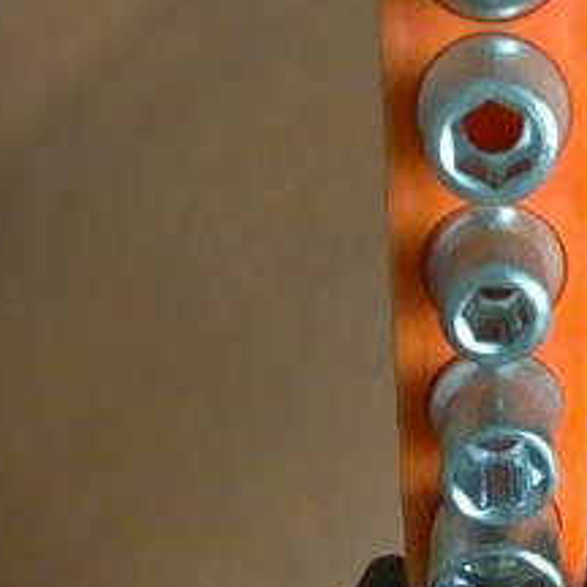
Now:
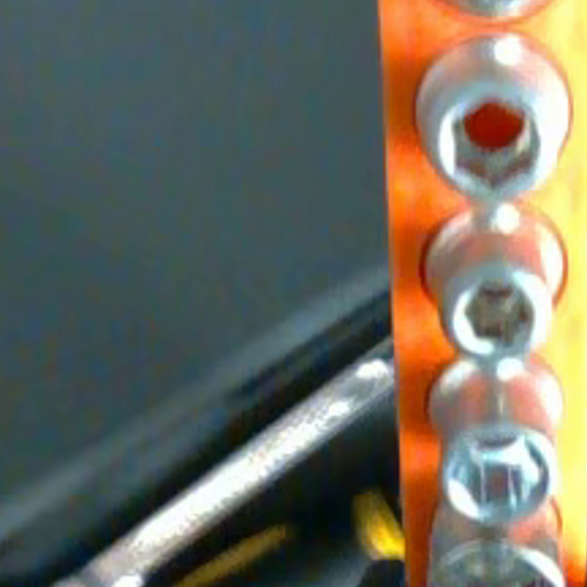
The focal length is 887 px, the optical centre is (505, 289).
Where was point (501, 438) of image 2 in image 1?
moved
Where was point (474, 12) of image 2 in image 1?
moved
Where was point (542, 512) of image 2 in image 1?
moved
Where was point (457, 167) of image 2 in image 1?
moved
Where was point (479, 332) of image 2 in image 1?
moved
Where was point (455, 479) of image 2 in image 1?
moved
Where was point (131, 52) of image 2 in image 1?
out of view
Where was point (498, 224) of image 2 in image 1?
moved
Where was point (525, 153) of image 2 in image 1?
moved
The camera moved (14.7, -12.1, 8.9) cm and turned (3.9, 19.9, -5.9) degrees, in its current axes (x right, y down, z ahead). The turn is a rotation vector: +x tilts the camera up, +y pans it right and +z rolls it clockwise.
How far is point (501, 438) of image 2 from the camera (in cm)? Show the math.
Match in image 1: it moved, so can't triangulate
Estimated depth ~ 7.7 cm
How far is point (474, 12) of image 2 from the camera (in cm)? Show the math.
Match in image 1: it moved, so can't triangulate
Estimated depth ~ 6.7 cm
